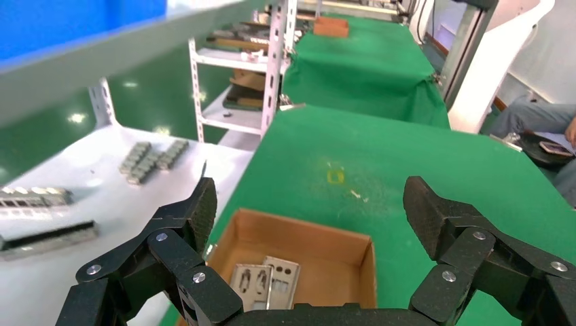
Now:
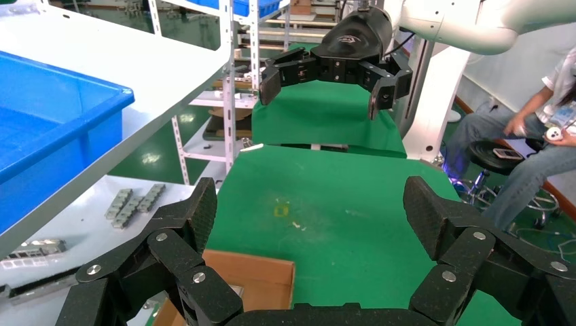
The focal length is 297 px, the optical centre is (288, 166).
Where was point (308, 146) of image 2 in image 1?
hidden
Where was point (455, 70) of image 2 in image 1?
[509, 49]
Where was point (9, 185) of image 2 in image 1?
out of view
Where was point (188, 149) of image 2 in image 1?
[207, 115]
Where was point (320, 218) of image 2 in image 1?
[385, 189]
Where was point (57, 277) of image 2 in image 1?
[60, 232]
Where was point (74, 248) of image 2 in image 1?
[82, 202]
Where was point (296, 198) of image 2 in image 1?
[352, 164]
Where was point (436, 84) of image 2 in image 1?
[485, 65]
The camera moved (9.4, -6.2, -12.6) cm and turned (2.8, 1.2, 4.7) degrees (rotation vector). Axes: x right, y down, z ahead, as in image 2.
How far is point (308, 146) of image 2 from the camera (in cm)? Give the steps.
In image 1: hidden, so can't triangulate
Estimated depth ~ 151.7 cm
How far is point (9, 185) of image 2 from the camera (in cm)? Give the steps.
In image 1: out of view, so can't triangulate
Estimated depth ~ 22.6 cm
